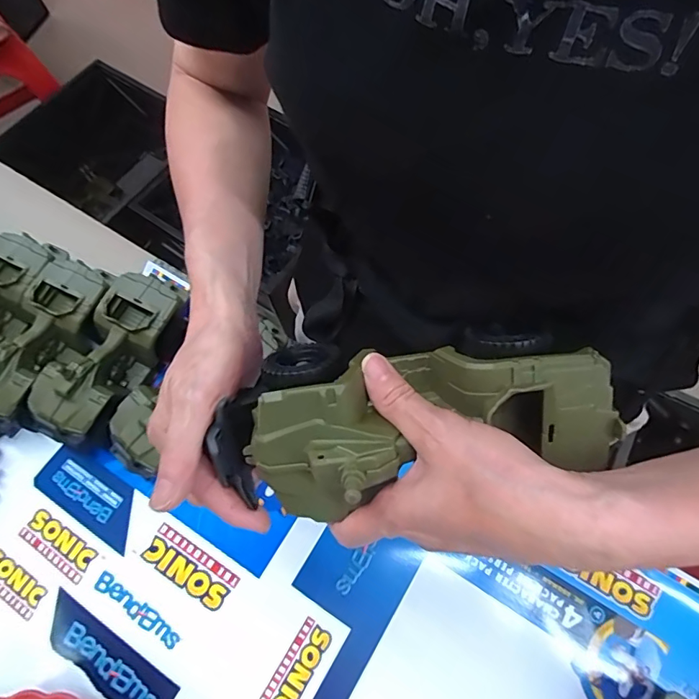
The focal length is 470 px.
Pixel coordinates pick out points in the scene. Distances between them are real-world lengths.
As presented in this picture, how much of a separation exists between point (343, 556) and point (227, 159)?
36.0cm

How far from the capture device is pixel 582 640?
41.5 centimetres

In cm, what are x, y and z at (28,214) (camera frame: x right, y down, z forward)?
(-61.9, -26.0, 94.0)

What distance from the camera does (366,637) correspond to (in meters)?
0.426

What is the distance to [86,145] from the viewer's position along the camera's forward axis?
1337 mm

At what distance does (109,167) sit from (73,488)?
4.001 feet

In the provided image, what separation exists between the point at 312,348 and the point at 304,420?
6.2cm

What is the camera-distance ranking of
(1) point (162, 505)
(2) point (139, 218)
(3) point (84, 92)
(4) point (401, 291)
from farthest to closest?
(3) point (84, 92)
(2) point (139, 218)
(4) point (401, 291)
(1) point (162, 505)

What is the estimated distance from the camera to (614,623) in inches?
16.46

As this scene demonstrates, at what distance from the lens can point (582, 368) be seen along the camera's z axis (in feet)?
0.701

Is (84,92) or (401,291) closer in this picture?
(401,291)

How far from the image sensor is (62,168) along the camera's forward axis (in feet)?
4.299

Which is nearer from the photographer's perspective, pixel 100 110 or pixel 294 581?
pixel 294 581

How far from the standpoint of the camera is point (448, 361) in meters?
0.242

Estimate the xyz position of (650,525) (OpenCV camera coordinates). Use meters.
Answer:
(0.114, 0.067, 0.173)

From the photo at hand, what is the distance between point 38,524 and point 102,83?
124.9 cm

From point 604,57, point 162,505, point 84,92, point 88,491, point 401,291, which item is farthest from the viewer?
point 84,92

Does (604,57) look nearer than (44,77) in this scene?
Yes

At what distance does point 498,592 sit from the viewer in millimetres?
440

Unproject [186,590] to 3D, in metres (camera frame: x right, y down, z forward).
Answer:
(-0.153, 0.228, 0.450)

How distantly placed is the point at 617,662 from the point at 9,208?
1.130 m

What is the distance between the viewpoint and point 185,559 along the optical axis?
1.517 ft

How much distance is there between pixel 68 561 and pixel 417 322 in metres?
0.424
